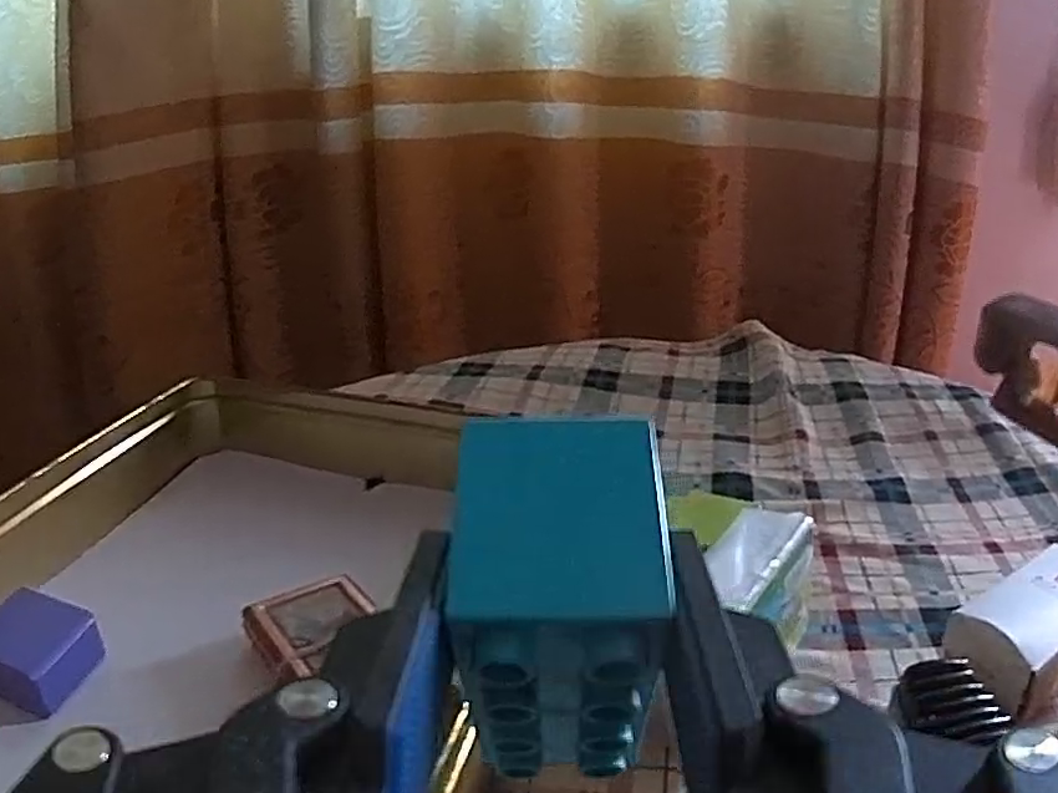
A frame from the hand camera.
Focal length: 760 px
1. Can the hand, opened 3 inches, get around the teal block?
Yes.
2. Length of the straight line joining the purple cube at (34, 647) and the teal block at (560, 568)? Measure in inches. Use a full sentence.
The Euclidean distance from the purple cube at (34, 647) to the teal block at (560, 568) measures 8 inches.
